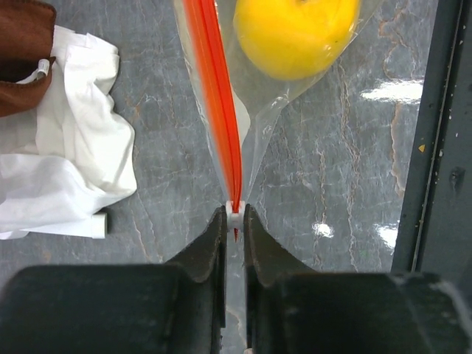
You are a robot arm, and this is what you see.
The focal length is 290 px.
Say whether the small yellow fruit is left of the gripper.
Nope
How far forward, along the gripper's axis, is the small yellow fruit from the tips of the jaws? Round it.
10 centimetres
